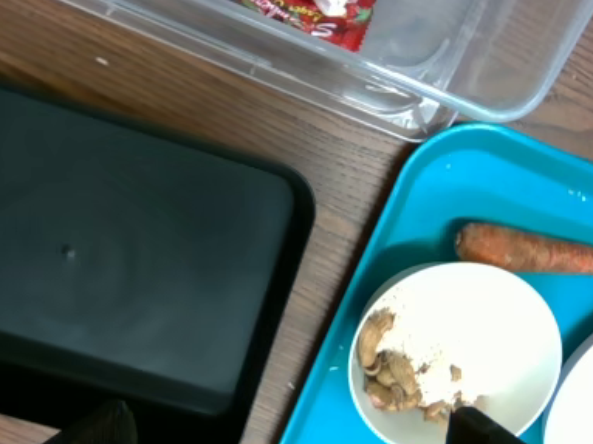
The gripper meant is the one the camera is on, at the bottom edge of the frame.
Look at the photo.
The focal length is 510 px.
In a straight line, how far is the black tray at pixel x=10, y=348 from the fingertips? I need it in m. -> 0.29 m
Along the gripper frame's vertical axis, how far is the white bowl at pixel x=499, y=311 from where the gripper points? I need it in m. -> down 0.09 m
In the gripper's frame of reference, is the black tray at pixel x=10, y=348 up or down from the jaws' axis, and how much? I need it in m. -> down 0.13 m
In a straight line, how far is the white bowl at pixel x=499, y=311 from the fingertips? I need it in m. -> 0.24 m
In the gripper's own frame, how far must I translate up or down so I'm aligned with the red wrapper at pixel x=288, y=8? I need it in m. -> up 0.07 m
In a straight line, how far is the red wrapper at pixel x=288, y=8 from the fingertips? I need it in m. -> 0.22 m
